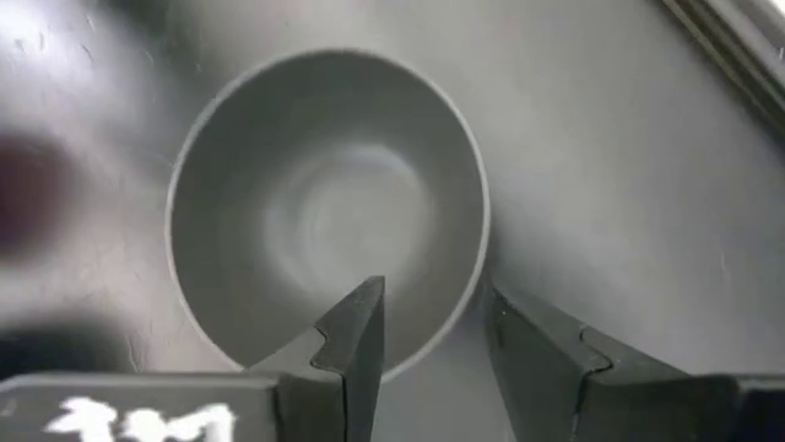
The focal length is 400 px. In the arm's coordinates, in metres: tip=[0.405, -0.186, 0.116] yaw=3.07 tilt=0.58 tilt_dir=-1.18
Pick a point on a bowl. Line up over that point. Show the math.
Bowl: at (328, 192)
Where the gripper would land: (458, 288)
Error right in the picture ~ -0.081 m
Error up in the picture ~ 0.055 m
Picture right, in the arm's axes = (cos(yaw), sin(yaw)) = (cos(3.07), sin(3.07)) = (-0.997, 0.072)
Picture up, in the arm's axes = (-sin(yaw), cos(yaw)) = (-0.072, -0.997)
Move = error right * picture right + error up * picture up = -0.081 * (-0.997, 0.072) + 0.055 * (-0.072, -0.997) = (0.077, -0.061) m
Goal = tip + move = (0.405, -0.186) + (0.077, -0.061) = (0.482, -0.247) m
Distance to move = sqrt(0.077**2 + (-0.061)**2) = 0.098 m
Lined up before the move (within 0.02 m)? 0.098 >= 0.02, so no
